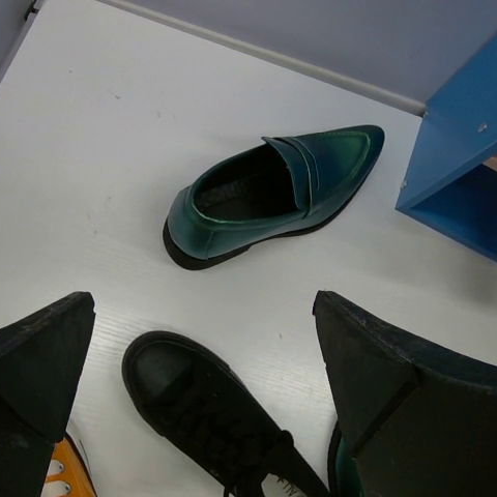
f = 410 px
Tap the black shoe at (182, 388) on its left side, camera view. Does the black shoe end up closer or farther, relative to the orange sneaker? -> farther
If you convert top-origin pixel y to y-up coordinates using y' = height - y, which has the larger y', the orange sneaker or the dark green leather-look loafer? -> the dark green leather-look loafer
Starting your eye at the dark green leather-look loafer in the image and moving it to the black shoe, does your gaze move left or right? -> left
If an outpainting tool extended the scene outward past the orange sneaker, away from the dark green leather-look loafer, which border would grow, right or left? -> left
